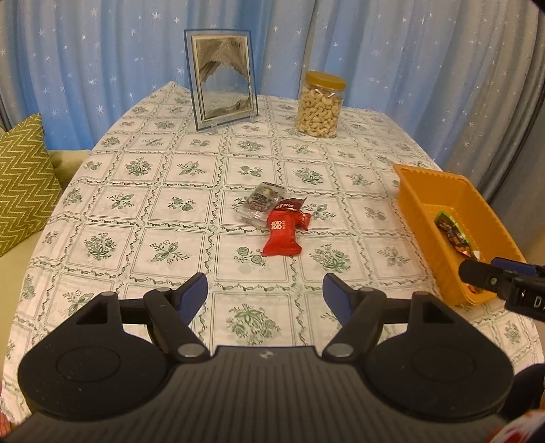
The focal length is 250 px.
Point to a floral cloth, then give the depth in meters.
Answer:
(170,204), 0.352 meters

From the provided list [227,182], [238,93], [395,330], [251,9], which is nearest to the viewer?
[395,330]

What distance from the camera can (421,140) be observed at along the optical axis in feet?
3.063

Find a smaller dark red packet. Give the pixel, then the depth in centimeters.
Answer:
(292, 206), 33.7 centimeters

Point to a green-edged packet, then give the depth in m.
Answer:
(453, 232), 0.345 m

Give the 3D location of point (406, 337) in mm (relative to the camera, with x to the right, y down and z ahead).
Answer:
(41, 35, 60)

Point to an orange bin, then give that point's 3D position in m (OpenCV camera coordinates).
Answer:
(417, 201), at (0.223, -0.021, 0.326)

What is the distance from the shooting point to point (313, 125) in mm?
545

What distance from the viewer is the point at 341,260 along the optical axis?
1.035ft

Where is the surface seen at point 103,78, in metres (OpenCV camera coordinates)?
(-0.570, -0.481, 0.662)

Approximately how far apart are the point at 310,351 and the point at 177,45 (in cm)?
86.5

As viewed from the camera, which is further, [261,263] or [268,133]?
[268,133]

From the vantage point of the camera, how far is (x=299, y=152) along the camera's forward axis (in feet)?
1.610

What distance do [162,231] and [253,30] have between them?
2.322ft

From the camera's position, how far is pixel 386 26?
0.595 meters

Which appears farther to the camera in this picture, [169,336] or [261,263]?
[261,263]

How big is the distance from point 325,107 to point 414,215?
0.306 m

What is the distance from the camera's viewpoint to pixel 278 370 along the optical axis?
0.175ft

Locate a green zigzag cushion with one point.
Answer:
(20, 184)

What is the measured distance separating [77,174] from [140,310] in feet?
1.447

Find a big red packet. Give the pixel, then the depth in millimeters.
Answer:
[283,235], 304 millimeters

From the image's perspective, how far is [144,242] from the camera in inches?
11.76

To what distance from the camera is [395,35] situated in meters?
0.605
